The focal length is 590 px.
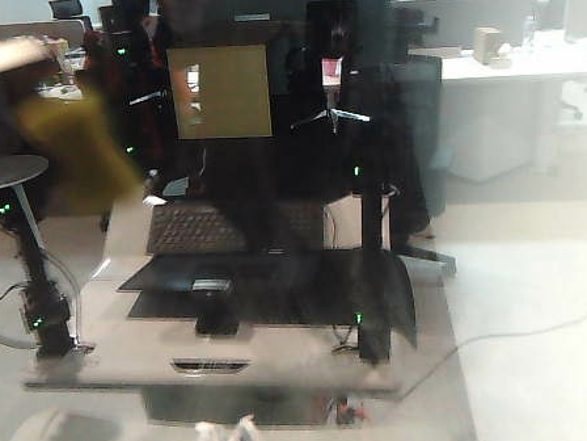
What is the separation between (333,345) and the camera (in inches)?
45.44

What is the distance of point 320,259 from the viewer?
1.41 meters

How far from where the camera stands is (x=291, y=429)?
1007 mm

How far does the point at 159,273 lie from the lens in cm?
135.8

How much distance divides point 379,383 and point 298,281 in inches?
12.23

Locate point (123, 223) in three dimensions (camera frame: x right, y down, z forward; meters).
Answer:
(-0.432, 0.008, 1.515)

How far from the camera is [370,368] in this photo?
3.577ft

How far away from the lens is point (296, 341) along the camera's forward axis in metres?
1.17

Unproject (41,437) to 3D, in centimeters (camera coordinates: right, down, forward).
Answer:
(-42.5, 36.5, 102.0)

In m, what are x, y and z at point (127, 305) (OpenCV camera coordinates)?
(-0.366, 0.186, 1.323)

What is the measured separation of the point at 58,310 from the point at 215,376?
0.33 meters

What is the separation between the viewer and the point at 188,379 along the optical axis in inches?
43.02

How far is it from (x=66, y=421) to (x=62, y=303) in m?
0.21

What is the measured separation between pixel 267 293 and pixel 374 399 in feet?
1.01

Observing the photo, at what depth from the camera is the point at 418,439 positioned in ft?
3.21

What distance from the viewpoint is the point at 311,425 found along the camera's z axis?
1.01 meters

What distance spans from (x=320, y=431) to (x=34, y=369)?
1.884ft
